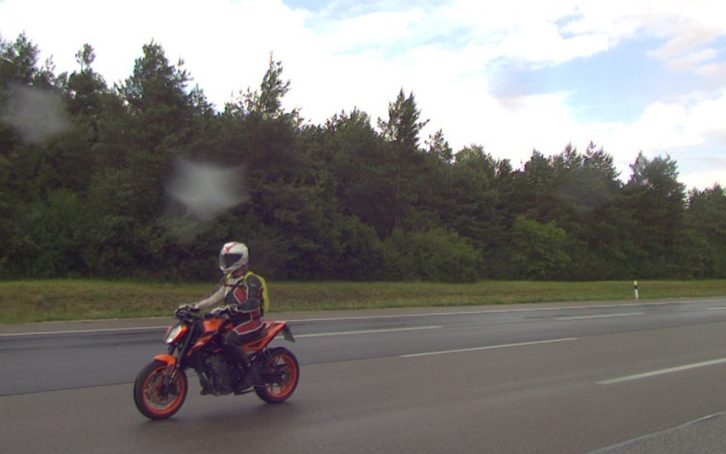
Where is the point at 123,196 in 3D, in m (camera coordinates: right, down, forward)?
(-9.81, -1.22, 29.18)

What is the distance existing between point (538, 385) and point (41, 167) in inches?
1197

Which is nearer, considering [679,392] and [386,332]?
[679,392]

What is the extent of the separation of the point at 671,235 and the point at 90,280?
56466 mm

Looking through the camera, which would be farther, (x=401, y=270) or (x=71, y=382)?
(x=401, y=270)

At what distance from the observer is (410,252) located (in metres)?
43.8

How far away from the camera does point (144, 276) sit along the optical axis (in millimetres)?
29622

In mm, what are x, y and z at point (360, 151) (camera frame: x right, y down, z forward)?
(-248, -4930, 50050)

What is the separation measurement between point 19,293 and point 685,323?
20.8 m

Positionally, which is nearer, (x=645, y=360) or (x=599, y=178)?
(x=645, y=360)

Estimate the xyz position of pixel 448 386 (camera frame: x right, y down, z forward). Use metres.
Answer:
(1.06, 1.93, 9.25)

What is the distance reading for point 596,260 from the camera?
62.0 meters

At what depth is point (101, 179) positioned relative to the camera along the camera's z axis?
31518mm

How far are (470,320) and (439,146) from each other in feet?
142

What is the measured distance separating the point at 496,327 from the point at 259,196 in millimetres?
21196

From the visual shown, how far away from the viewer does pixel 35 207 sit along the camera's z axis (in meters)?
29.8

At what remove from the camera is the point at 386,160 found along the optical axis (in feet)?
163

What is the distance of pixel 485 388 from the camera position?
30.3 ft

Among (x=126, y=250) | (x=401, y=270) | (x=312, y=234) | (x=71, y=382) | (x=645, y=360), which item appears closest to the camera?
(x=71, y=382)

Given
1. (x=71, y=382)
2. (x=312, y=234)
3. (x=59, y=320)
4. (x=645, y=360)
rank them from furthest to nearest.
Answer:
(x=312, y=234), (x=59, y=320), (x=645, y=360), (x=71, y=382)

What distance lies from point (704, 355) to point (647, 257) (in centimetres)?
5636

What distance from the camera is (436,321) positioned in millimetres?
20496

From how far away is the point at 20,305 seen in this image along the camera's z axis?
2279 cm
